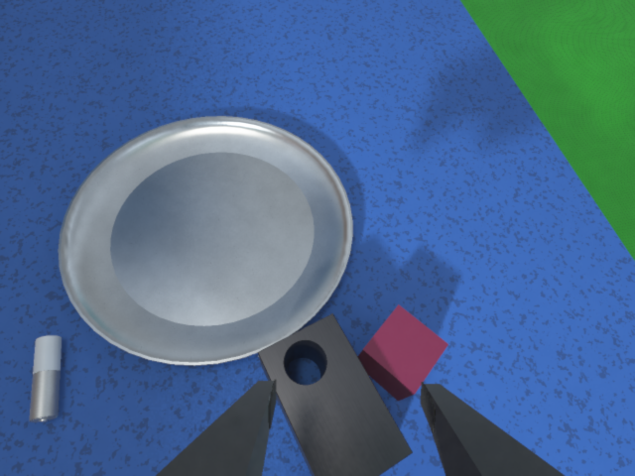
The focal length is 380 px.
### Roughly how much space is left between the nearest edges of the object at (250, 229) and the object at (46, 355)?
2 centimetres

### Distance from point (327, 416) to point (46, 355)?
18 centimetres

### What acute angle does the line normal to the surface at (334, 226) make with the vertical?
19°

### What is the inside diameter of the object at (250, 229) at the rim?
21 centimetres

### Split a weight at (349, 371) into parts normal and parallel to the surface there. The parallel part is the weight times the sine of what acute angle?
0°

